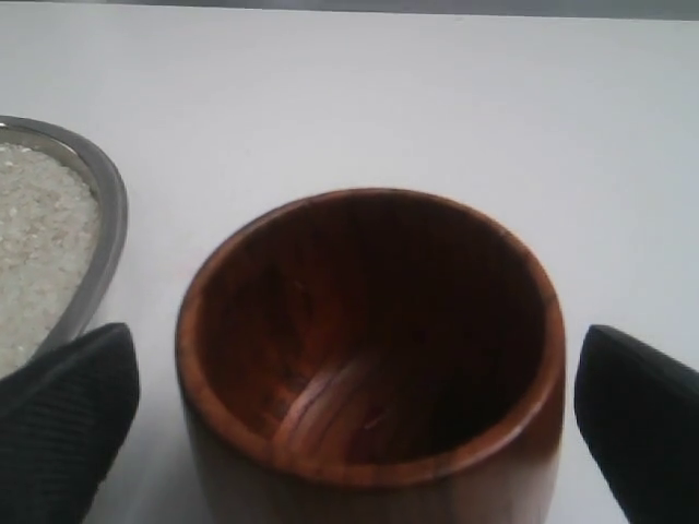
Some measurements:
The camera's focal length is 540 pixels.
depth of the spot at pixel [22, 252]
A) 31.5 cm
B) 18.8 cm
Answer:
B
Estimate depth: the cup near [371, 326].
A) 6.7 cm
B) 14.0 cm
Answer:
B
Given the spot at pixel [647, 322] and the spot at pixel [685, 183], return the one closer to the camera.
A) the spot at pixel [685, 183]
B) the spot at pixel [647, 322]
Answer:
B
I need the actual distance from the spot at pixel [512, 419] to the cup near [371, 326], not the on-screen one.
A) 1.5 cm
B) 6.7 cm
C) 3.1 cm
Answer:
B
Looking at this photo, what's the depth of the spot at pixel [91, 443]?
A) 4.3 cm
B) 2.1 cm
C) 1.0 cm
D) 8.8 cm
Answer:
D
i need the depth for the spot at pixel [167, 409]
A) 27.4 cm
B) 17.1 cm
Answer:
B
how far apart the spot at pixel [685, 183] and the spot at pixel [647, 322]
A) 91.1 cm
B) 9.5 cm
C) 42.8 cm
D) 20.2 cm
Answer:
B
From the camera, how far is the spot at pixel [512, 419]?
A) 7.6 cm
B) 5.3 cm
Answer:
A
